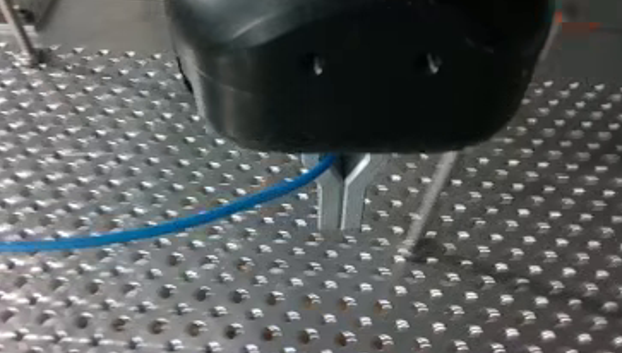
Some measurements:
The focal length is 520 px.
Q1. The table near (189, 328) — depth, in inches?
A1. 11.0in or so.

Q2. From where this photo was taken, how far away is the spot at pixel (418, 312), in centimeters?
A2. 29.1cm from the camera.

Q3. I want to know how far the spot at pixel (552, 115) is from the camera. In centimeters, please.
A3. 38.5cm.

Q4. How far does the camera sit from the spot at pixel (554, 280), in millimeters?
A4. Looks like 307mm.

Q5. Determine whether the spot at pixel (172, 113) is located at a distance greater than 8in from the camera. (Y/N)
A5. Y

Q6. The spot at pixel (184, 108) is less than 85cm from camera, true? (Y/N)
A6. Y

